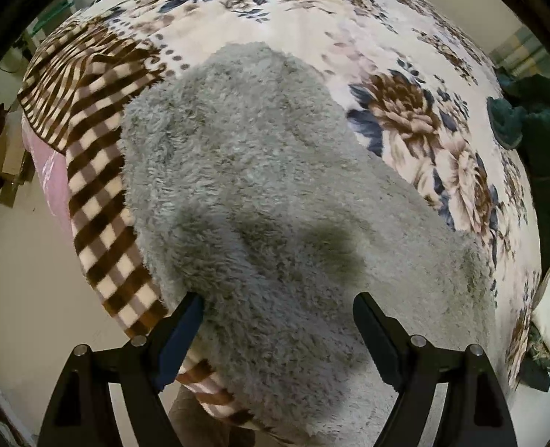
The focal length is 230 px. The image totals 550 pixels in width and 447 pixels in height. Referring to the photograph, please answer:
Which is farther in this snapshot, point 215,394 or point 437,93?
point 437,93

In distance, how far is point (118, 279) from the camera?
0.142 m

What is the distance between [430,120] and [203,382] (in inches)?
16.27

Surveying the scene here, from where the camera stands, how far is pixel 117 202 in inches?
5.85

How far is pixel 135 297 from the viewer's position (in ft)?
0.471

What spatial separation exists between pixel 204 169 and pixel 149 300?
0.350 feet

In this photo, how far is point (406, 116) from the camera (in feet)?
0.748

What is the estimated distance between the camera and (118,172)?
0.152 metres

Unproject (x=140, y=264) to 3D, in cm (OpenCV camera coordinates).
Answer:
(-10.3, 3.1, 14.7)

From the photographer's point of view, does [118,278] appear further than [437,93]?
No

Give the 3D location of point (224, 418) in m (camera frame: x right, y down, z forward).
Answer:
(-0.049, 0.182, 0.146)

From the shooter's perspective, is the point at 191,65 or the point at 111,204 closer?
the point at 111,204

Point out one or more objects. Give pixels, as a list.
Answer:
- floor [28,277]
- grey fleecy pants [260,189]

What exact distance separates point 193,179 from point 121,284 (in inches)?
4.06

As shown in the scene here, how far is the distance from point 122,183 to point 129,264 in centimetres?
6.7

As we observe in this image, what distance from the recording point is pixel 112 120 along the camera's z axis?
0.153 meters

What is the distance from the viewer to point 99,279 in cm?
13.7

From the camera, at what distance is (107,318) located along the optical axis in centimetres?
50.6
